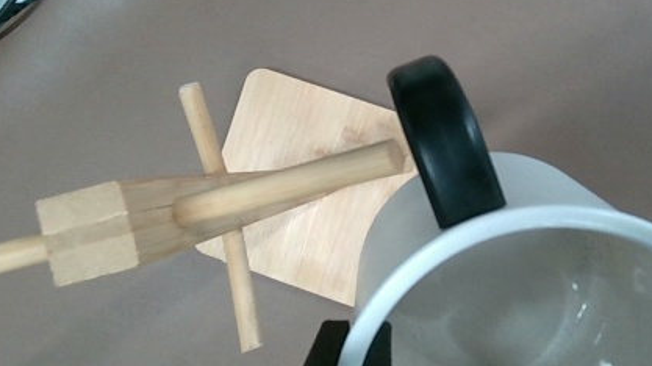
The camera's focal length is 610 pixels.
Prompt: is the black loop handle down or up from the cup in the frame
Response: up

Prompt: Toward the black loop handle: does the cup go closer to the camera or farther from the camera?
Response: closer

Prompt: answer left or right: which way must the cup move to be horizontally centred in the image?
Response: left

Prompt: Is the black loop handle narrow enough to fit between fingers that open to 3 centimetres?
Response: yep

